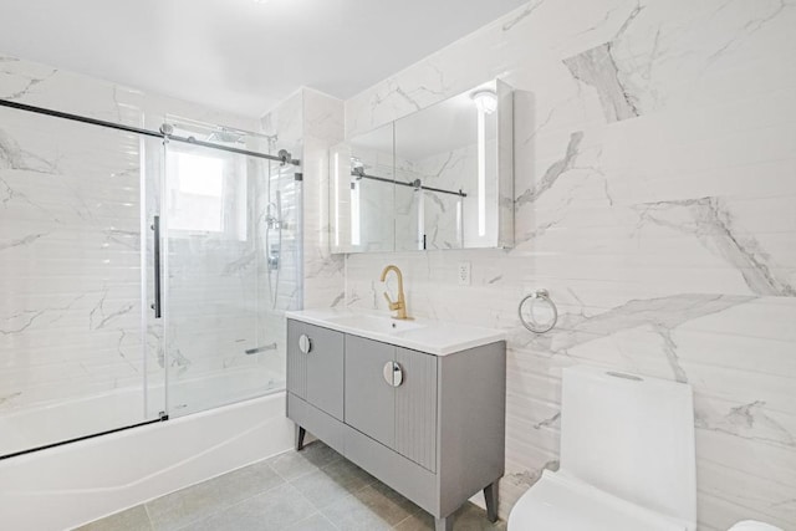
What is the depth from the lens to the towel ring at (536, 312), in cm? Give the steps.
Opposite edges: (539, 289), (539, 334)
Physical size across the view ≈ 19.5 cm
Size in pixels = 334 - 289 = 45 px
Focal length ≈ 380 px
Depth = focal length · physical size / size in pixels = 380 · 19.5 / 45 = 164.7 cm
